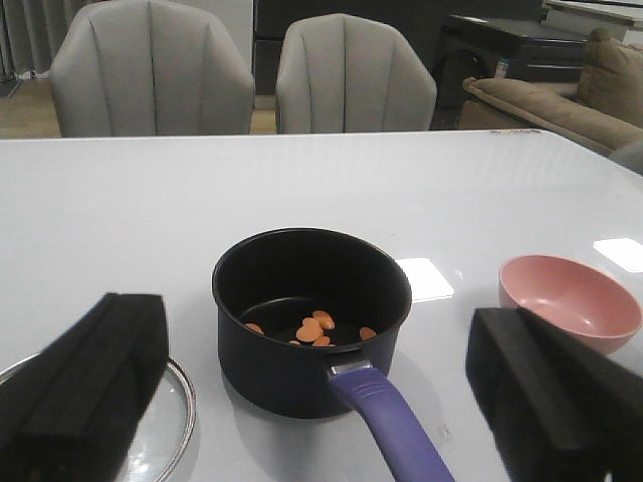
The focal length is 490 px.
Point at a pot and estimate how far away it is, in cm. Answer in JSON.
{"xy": [279, 275], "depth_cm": 50.9}
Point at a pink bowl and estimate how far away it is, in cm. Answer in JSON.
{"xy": [566, 291], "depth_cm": 53.9}
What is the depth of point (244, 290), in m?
0.486
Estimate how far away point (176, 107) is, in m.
1.319
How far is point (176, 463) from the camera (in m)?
0.354
